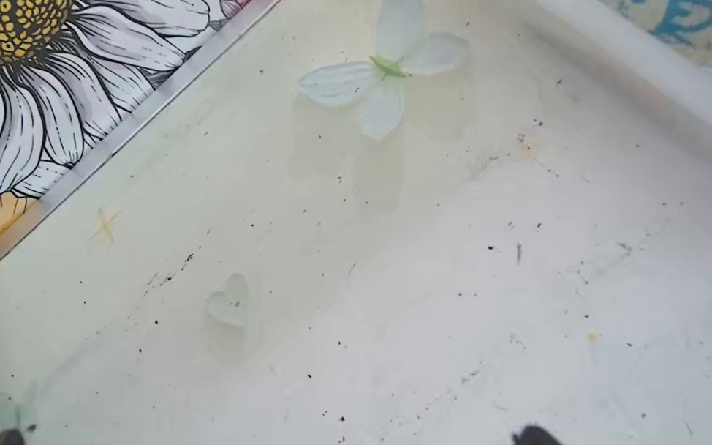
Question: please estimate depth for the white basket at (577, 6)
A) 20.8 cm
B) 35.8 cm
Answer: A

Question: please estimate depth for point (278, 92)
A) 36.7 cm
B) 70.2 cm
C) 134.2 cm
D) 19.2 cm
Answer: A

Question: please estimate depth for point (288, 306)
A) 32.1 cm
B) 20.8 cm
Answer: A

